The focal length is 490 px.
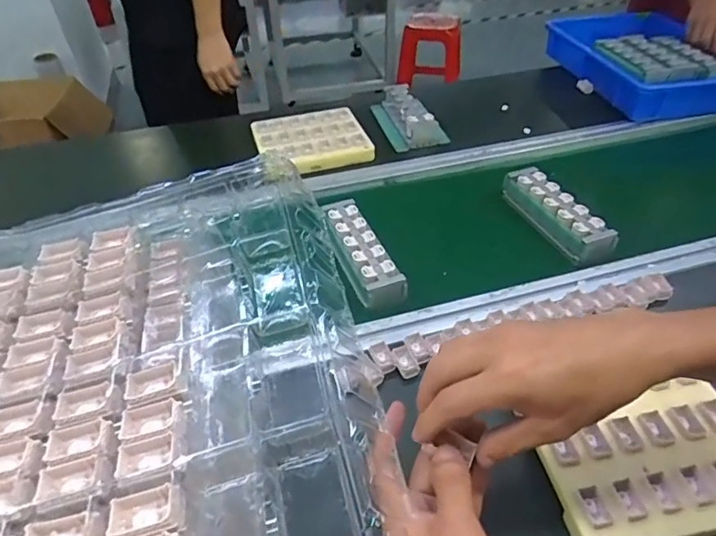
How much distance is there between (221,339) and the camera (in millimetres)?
347

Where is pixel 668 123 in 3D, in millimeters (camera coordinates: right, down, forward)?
(615, -286, 975)

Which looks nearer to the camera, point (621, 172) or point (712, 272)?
point (712, 272)

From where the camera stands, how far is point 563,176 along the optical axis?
102.6cm

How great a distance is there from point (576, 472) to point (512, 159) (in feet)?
2.046

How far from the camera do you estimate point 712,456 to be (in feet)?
1.482

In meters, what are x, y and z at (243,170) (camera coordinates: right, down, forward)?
(-0.097, -0.083, 0.417)

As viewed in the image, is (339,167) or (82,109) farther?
(82,109)

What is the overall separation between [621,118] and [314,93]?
6.360ft

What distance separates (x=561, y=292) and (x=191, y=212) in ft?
1.502

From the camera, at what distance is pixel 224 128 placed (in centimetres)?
129.4

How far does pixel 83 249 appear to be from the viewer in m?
0.407

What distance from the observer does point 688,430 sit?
1.548 ft

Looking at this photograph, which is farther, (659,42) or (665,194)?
(665,194)

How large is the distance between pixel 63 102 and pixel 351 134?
1494 millimetres

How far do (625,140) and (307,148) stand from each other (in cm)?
62.4

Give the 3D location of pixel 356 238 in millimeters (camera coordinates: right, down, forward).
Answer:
(-2, -40, 683)

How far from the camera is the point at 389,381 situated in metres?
0.547

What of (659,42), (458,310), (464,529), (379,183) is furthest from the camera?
(659,42)

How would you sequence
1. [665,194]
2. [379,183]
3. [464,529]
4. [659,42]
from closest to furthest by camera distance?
1. [464,529]
2. [379,183]
3. [659,42]
4. [665,194]

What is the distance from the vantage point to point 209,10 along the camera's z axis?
1.102 m

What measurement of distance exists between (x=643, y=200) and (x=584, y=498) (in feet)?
3.150

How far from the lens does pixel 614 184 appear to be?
3.607ft
